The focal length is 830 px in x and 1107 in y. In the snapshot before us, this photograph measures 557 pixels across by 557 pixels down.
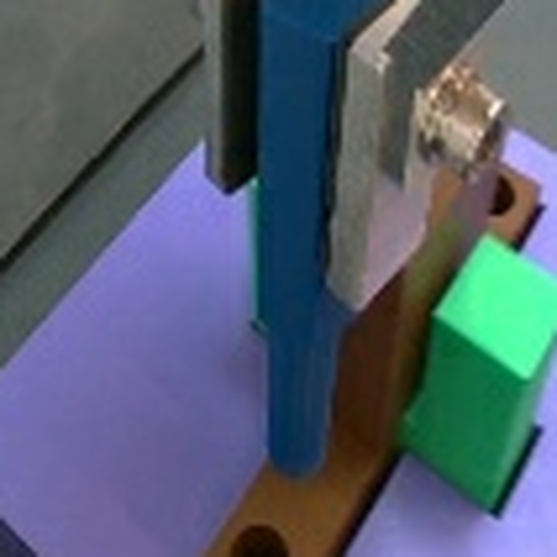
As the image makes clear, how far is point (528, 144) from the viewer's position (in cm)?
35.7

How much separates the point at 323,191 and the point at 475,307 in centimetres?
11.4

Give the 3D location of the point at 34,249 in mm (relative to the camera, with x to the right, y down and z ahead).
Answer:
(-119, -10, 400)

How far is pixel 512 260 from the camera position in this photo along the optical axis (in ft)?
0.819

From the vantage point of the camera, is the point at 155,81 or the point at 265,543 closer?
the point at 265,543

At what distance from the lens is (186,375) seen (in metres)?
0.296

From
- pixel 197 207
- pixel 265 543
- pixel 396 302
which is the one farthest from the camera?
pixel 197 207

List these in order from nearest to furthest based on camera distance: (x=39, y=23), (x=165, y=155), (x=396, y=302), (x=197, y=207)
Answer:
(x=396, y=302), (x=197, y=207), (x=39, y=23), (x=165, y=155)

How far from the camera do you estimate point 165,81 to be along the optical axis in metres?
0.450

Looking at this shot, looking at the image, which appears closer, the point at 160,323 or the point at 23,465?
the point at 23,465

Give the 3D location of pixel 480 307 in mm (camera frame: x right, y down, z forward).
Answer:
(58, 7, 240)

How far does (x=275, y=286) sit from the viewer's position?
6.23 inches

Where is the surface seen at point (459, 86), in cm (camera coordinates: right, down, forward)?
(2.5, -2.0, 11.7)

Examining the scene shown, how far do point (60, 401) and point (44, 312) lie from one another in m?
0.098

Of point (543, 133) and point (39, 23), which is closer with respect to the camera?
point (39, 23)

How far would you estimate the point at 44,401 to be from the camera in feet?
0.952

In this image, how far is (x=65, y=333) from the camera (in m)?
0.305

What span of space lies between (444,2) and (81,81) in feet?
1.096

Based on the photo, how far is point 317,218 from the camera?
14.2cm

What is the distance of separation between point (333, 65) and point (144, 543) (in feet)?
0.563

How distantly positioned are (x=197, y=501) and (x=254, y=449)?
0.024m

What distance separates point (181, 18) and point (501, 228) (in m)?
0.218

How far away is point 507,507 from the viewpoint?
27.0 centimetres
